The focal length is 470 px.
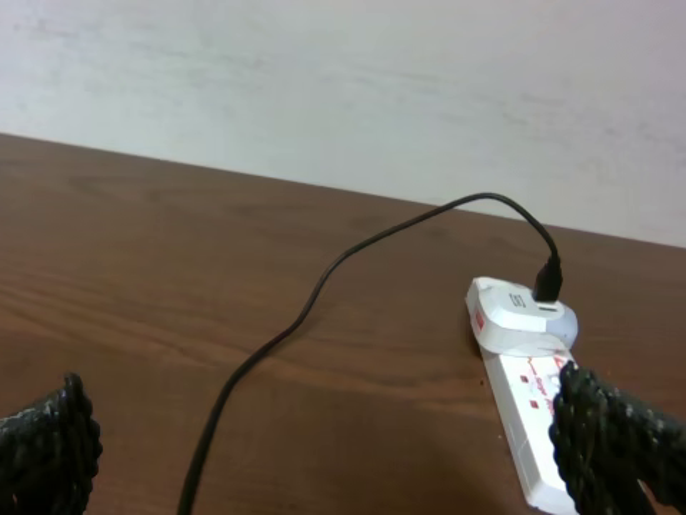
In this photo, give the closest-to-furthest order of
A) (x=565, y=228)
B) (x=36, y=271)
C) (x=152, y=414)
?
(x=152, y=414) → (x=36, y=271) → (x=565, y=228)

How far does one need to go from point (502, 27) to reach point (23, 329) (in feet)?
1.814

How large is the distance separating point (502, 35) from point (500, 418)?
0.422 m

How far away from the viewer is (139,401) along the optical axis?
28.7 cm

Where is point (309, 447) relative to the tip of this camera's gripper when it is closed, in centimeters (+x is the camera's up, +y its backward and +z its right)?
(-8.0, -18.4, -1.5)

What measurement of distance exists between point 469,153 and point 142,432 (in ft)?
1.611

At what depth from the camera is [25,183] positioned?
0.514 meters

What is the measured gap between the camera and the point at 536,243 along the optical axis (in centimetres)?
55.4

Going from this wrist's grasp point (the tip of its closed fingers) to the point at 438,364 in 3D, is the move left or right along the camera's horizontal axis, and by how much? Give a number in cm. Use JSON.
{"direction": "right", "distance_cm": 7.7}

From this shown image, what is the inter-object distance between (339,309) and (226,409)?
0.451ft

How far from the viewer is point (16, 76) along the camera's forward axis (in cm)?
56.7

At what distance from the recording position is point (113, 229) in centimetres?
45.5

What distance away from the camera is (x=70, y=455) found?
8.4 centimetres

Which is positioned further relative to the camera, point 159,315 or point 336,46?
point 336,46

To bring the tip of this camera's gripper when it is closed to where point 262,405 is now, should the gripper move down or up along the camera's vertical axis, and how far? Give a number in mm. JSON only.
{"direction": "down", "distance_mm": 62}

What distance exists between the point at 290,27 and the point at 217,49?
92 mm

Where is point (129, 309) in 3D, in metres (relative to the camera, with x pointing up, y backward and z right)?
(-0.041, -0.359, -0.170)

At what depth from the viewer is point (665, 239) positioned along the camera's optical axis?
25.32 inches

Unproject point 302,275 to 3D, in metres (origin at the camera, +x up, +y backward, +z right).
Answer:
(-0.017, -0.432, -0.038)

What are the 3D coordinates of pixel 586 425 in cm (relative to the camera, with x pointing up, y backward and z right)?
(-2.9, -8.3, 4.2)

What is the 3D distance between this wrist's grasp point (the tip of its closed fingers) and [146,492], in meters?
0.196

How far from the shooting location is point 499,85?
21.88 inches

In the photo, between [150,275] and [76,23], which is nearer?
[150,275]

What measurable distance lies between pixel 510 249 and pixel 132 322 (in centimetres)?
40.2

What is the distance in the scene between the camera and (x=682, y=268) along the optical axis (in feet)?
1.860

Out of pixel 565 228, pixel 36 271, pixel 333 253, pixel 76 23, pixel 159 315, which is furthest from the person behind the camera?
pixel 565 228

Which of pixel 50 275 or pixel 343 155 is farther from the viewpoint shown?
pixel 343 155
